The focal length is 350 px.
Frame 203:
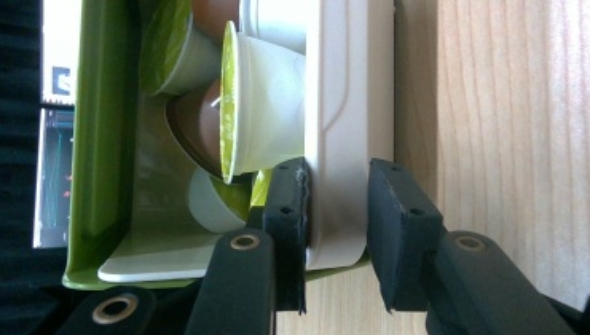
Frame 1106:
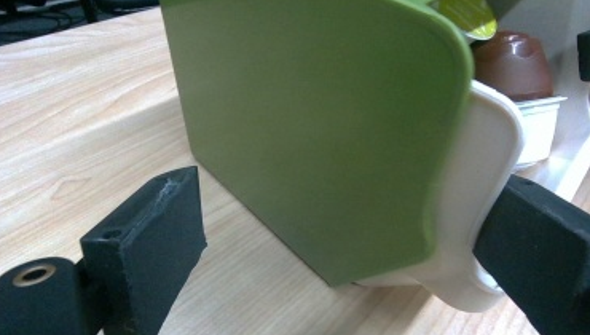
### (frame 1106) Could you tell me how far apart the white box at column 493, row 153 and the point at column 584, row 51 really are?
12.3 cm.

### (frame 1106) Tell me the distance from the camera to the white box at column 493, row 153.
7.2 cm.

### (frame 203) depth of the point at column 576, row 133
9.1 cm.

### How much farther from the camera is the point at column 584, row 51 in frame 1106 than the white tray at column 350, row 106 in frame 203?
5.2 cm.

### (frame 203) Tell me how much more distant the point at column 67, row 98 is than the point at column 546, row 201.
139.8 cm.

